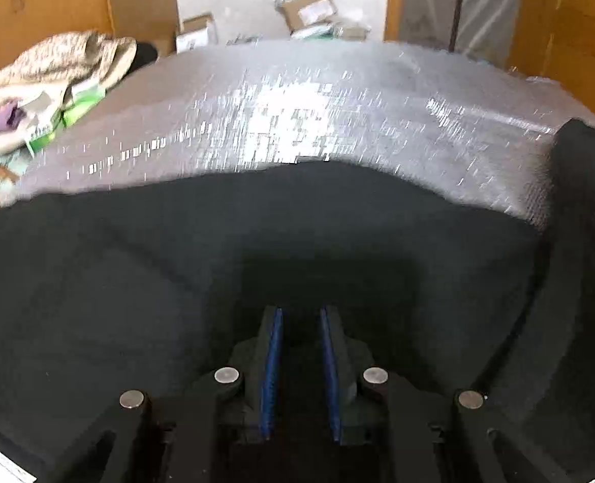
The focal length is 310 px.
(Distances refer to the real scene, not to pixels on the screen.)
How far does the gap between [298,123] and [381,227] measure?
0.159 metres

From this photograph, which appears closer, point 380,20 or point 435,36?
point 380,20

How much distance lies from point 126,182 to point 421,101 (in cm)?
30.6

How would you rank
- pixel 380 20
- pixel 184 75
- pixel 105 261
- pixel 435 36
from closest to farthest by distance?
pixel 105 261 → pixel 184 75 → pixel 380 20 → pixel 435 36

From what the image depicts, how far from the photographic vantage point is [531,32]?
996 mm

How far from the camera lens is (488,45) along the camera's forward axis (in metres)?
1.278

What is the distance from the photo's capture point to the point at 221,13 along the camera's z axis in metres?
1.107

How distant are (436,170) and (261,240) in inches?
6.10

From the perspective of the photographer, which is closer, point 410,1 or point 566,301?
point 566,301

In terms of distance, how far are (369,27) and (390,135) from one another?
1.243 meters

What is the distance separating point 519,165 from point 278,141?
0.725 ft

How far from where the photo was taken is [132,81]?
0.399 m

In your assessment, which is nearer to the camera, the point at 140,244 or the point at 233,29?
the point at 140,244

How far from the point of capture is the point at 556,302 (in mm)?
106

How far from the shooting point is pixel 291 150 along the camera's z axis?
233 millimetres

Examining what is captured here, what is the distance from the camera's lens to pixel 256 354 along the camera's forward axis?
8.7cm

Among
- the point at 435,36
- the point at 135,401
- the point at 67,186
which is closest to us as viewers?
the point at 135,401

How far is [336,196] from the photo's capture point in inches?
6.02

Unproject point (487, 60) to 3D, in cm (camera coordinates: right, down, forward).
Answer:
(110.7, -105.2, 134.3)

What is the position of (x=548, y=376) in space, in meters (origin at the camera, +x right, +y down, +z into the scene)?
(0.106, 0.058, 0.091)

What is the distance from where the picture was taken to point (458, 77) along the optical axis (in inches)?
15.02

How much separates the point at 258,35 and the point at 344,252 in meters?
1.424

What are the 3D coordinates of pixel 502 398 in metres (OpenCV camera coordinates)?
(0.078, 0.061, 0.090)
